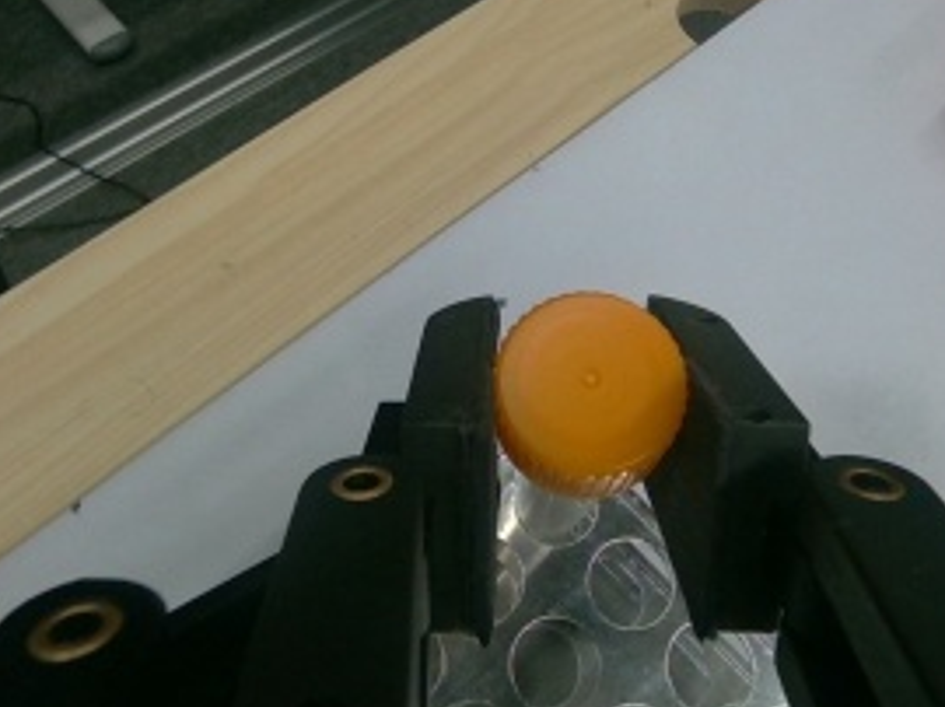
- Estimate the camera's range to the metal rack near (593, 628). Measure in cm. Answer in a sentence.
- Measured from the camera, the metal rack near (593, 628) is 16.2 centimetres away.
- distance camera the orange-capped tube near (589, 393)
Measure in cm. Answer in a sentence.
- In this image, the depth of the orange-capped tube near (589, 393) is roughly 8.3 centimetres.
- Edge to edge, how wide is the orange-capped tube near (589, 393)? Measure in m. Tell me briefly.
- Measured across, the orange-capped tube near (589, 393) comes to 0.021 metres.
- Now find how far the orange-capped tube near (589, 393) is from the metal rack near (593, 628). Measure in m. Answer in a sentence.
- The distance separating the metal rack near (593, 628) and the orange-capped tube near (589, 393) is roughly 0.098 metres.
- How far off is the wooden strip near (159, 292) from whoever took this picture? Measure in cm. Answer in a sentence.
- In this image, the depth of the wooden strip near (159, 292) is roughly 29.2 centimetres.
